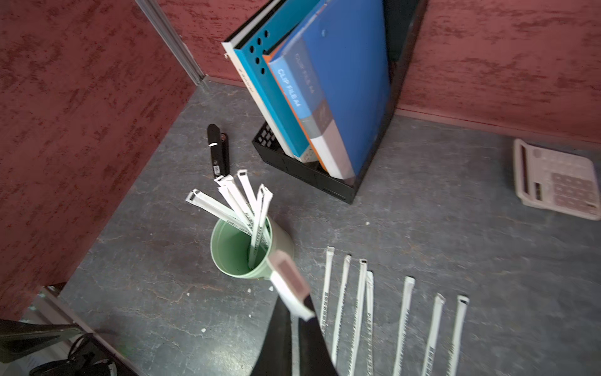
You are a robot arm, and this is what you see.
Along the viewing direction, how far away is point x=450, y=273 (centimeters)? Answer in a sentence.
The distance from the camera to point x=450, y=273 is 39.2 centimeters.

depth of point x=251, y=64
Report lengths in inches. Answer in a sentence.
Point x=251, y=64 has a depth from the camera of 11.1 inches.

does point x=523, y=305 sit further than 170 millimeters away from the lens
yes

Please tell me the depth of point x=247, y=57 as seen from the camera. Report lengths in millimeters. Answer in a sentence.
The distance from the camera to point x=247, y=57 is 274 millimeters.

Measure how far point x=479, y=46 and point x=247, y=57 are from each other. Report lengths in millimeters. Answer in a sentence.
Going straight from point x=479, y=46 to point x=247, y=57 covers 412 millimeters.

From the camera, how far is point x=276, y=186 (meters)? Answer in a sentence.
The depth of point x=276, y=186 is 0.529 meters.

